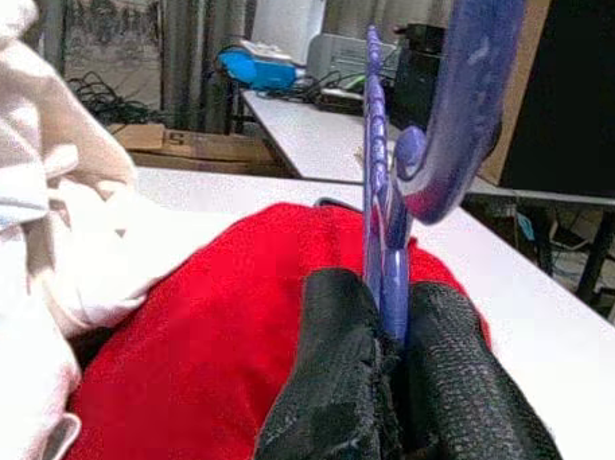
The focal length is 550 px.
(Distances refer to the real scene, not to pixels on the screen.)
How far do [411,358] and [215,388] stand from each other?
0.17 metres

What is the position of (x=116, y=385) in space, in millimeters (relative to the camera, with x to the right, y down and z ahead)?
(-83, 68, 240)

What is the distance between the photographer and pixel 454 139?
0.06 m

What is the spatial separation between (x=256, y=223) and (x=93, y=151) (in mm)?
96

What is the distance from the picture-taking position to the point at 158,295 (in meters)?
0.28

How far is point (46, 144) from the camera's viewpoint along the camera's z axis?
28.3 cm

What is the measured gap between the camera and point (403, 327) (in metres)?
0.08

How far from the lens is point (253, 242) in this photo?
299 mm

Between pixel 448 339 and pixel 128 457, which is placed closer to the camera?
pixel 448 339

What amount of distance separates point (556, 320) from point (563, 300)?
0.184 feet

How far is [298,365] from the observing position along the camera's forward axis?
71mm

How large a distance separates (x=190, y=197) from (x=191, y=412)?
1.570 feet

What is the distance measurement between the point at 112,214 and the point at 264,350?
0.413 feet

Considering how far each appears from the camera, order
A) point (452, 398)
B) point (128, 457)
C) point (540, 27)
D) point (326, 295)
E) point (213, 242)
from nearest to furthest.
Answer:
1. point (452, 398)
2. point (326, 295)
3. point (128, 457)
4. point (213, 242)
5. point (540, 27)

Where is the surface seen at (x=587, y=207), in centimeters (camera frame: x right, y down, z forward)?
(48.5, -3.9, 92.4)

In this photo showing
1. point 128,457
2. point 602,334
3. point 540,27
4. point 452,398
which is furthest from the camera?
point 540,27

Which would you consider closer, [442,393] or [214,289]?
[442,393]

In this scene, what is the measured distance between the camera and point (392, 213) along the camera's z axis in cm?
8.7

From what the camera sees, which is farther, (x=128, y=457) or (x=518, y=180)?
(x=518, y=180)

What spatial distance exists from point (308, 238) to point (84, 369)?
0.428 ft

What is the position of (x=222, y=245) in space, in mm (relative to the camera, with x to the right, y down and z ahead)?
(-46, 9, 304)

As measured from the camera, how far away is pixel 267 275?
27.0 cm

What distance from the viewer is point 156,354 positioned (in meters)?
0.24
